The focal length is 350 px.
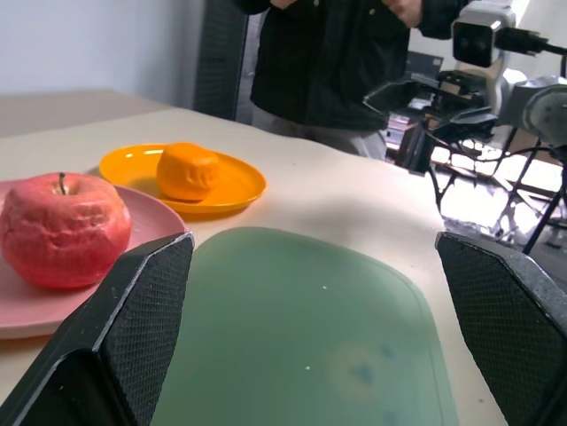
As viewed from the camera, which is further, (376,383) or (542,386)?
(376,383)

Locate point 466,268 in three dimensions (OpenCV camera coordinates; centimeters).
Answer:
(4.6, 1.3, 8.7)

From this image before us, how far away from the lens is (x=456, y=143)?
354 mm

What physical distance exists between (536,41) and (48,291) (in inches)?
16.66

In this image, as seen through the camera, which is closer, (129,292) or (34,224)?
(129,292)

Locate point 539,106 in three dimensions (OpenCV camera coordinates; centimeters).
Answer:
(26.6, -11.3, 35.9)

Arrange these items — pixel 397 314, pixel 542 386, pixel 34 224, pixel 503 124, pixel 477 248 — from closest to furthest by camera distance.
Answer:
1. pixel 542 386
2. pixel 477 248
3. pixel 34 224
4. pixel 397 314
5. pixel 503 124

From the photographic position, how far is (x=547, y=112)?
1.164 ft

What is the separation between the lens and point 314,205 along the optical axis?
47.2 centimetres

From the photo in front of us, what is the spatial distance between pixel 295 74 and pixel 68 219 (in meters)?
0.786

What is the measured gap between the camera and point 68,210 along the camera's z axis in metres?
0.206

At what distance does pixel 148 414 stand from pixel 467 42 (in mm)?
378

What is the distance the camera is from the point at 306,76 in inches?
34.58

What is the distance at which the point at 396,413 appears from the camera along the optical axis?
0.202 meters

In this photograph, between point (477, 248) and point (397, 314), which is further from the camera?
point (397, 314)

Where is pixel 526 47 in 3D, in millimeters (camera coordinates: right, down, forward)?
(209, -145, 297)

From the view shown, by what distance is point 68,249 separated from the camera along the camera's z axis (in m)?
0.207

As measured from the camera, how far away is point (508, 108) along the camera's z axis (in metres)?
0.371

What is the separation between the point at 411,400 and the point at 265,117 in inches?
32.76

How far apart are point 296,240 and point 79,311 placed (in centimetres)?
30.5

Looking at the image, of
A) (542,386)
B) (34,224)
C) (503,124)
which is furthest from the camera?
(503,124)

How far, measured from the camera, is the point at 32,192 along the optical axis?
0.208m

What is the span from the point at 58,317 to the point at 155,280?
175mm
